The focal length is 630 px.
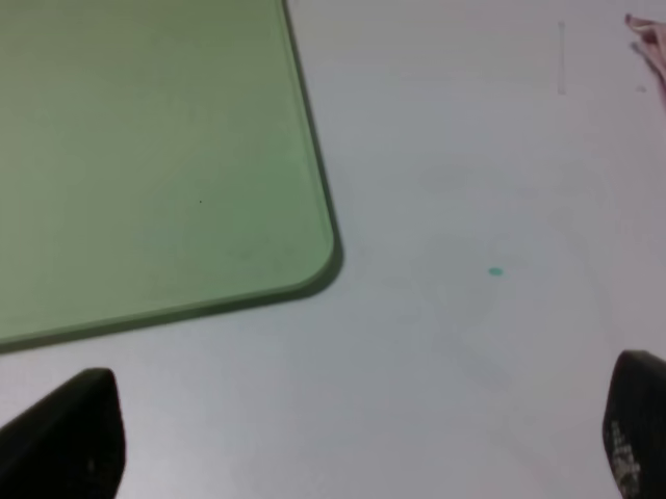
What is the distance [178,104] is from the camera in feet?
1.605

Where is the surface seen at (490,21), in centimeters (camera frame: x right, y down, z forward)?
(13.1, -18.6, 52.7)

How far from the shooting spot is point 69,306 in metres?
0.402

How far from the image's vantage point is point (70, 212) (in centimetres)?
44.0

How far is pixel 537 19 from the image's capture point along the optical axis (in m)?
0.525

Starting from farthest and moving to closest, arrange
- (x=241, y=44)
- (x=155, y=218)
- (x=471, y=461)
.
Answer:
(x=241, y=44)
(x=155, y=218)
(x=471, y=461)

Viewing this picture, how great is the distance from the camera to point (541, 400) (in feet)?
1.170

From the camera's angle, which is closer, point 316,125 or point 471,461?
point 471,461

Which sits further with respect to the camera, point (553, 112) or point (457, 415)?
point (553, 112)

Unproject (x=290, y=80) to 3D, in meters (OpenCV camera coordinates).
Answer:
(-0.033, -0.130, 0.498)

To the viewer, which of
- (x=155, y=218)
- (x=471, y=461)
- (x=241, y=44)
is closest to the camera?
(x=471, y=461)

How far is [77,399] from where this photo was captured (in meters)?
0.094

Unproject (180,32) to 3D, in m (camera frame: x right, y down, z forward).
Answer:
(-0.127, -0.179, 0.534)

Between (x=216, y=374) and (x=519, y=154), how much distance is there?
0.843 ft

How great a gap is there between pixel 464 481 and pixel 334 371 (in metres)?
0.092

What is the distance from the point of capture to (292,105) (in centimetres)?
48.4

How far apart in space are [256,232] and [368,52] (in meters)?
0.191

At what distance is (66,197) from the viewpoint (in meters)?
0.447

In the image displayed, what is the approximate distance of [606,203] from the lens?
0.425m

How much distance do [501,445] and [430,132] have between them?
0.746ft

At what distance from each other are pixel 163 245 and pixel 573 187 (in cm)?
27.9

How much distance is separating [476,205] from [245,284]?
16.4 cm
